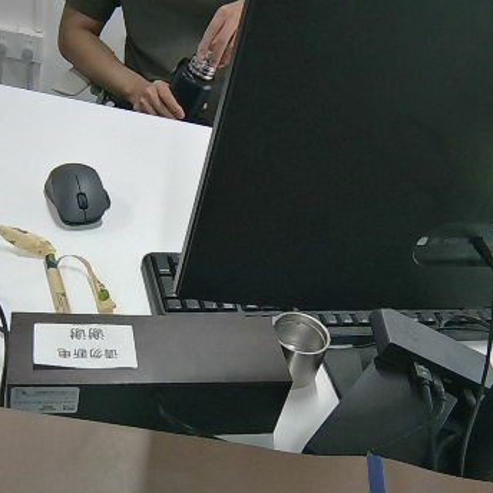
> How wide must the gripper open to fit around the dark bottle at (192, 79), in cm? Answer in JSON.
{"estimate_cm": 6.9}
